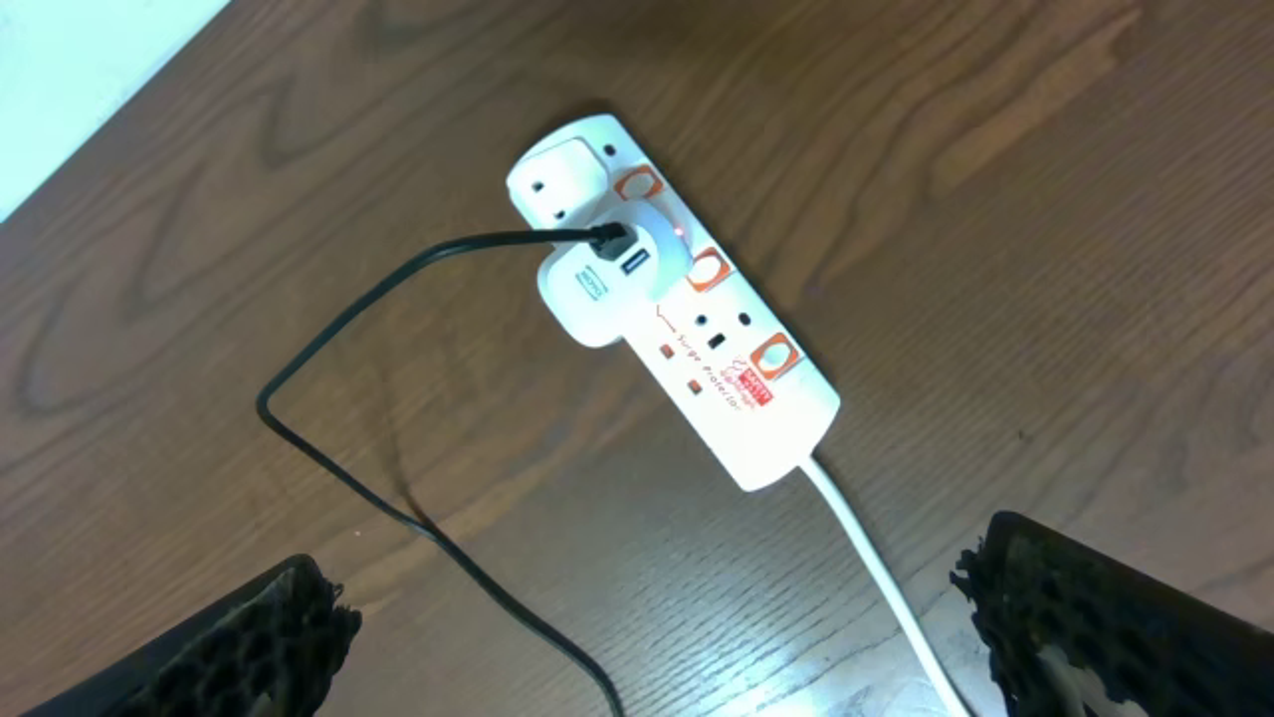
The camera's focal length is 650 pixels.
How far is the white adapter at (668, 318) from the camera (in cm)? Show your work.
Physical size ≈ 20.6 cm
Edge pixels: (530, 149), (790, 468)
Size in the image = √((790 - 530)² + (468 - 149)²) = 412 px
Depth = focal length · physical size / size in the image = 650 · 20.6 / 412 = 32.5 cm
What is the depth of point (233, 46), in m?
0.386
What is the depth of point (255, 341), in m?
0.386
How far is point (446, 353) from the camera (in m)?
0.366
